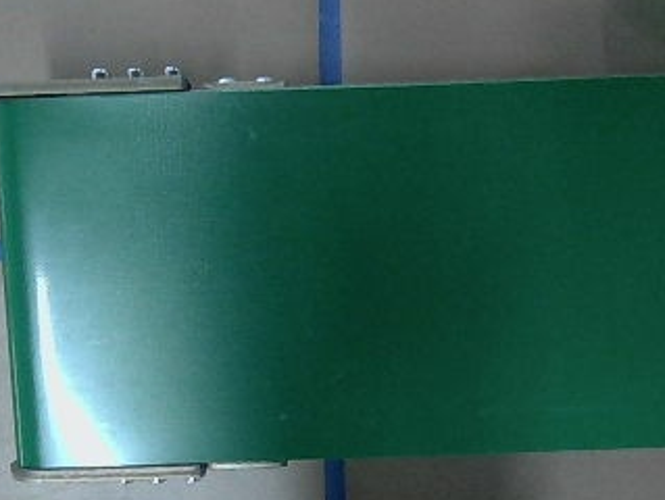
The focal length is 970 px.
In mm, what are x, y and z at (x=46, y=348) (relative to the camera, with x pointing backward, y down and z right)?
(-384, 40, -116)

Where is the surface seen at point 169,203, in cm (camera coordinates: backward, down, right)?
(-38.6, -1.9, -6.5)

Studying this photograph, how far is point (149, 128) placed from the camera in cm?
38.4

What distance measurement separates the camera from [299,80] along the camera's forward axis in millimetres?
459

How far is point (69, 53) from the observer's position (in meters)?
0.452

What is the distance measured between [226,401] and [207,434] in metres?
0.016

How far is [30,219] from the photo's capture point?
1.254 ft

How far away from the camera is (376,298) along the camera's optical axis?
1.286ft

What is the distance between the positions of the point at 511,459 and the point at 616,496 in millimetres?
55

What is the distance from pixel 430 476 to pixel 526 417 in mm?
89

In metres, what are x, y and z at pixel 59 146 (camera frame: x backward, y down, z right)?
(-0.382, -0.041, -0.108)

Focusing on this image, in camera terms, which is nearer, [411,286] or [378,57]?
[411,286]

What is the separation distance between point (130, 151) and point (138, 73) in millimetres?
64

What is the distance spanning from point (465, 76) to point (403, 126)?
0.087 metres

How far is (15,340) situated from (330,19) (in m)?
0.205

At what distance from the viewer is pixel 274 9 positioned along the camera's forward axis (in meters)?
0.457

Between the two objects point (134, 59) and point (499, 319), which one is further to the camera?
point (134, 59)

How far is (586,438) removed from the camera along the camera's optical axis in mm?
398

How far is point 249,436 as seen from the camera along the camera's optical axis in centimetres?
39.0

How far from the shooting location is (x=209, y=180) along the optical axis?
387 millimetres

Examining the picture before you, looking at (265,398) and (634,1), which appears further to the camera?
(634,1)
